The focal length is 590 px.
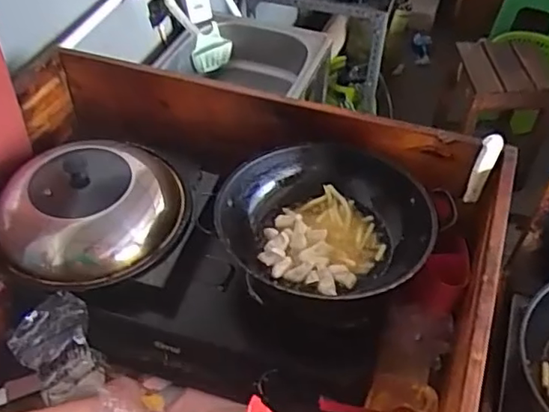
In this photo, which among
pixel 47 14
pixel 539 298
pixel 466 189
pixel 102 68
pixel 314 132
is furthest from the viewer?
pixel 47 14

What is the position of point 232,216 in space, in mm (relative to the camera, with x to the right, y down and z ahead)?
(-65, 17, 924)

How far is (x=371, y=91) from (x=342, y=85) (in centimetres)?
11.3

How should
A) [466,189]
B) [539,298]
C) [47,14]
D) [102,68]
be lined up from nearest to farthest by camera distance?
1. [539,298]
2. [466,189]
3. [102,68]
4. [47,14]

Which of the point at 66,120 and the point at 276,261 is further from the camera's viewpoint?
the point at 66,120

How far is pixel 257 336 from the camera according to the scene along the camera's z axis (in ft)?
3.103

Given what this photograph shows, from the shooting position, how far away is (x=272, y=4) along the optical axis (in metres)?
2.051

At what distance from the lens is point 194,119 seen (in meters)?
1.115

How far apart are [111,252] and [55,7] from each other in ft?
3.102

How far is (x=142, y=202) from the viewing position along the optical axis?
99.9 centimetres

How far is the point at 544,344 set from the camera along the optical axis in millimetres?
813

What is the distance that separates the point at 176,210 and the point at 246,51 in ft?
3.197

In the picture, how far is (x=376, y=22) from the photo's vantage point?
1.922 meters

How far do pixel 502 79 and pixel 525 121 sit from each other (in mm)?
459

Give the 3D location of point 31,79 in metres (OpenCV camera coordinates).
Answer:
(-0.455, -0.238, 1.110)

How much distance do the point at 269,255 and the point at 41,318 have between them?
352 millimetres

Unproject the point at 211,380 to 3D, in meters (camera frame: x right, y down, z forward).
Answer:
(-0.095, 0.263, 0.890)

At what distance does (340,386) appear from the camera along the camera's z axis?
2.963ft

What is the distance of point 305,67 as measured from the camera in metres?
1.700

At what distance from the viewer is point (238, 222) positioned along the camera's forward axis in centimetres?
92.6

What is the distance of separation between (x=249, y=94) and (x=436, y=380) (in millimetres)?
556

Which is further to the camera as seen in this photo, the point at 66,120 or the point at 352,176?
the point at 66,120

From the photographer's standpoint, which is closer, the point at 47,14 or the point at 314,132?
the point at 314,132
